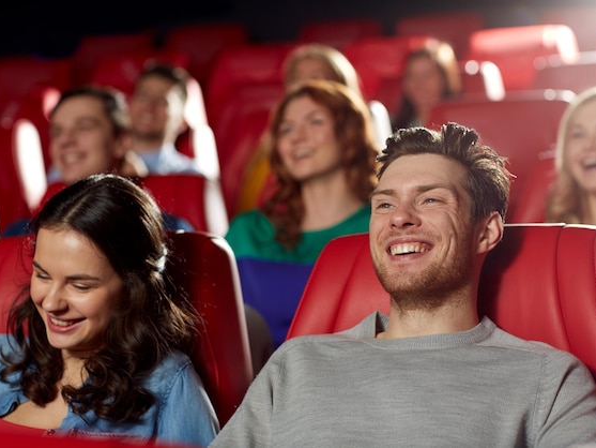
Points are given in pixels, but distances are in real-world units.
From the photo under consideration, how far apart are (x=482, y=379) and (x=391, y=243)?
0.24 m

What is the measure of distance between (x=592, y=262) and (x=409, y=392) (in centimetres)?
32

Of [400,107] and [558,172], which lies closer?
[558,172]

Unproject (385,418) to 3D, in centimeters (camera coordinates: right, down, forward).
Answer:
(11, 25, 148)

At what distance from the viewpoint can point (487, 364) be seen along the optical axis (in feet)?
4.96

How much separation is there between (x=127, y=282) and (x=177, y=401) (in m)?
0.20

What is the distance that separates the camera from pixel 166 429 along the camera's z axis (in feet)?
5.34

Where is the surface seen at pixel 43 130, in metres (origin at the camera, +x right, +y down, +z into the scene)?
(-1.04, -0.38, 4.65)

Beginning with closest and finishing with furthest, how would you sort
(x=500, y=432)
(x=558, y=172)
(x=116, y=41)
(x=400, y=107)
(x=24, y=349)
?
(x=500, y=432) → (x=24, y=349) → (x=558, y=172) → (x=400, y=107) → (x=116, y=41)

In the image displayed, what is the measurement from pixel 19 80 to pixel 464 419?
17.4ft

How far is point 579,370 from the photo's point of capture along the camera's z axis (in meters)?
1.48

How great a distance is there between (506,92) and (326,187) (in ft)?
8.43

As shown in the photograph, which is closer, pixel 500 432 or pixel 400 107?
pixel 500 432

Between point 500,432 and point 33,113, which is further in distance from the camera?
point 33,113

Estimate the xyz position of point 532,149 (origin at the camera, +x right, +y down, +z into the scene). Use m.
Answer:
(0.64, -0.20, 3.12)

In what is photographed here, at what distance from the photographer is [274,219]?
8.80 feet

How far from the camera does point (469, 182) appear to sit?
1656 mm

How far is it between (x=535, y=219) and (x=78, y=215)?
1.25 metres

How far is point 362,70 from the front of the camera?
5.66 m

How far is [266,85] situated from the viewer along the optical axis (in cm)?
464

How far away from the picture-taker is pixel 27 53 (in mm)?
8013

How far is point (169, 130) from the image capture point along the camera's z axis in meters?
4.19

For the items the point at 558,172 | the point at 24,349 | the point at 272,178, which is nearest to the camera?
the point at 24,349
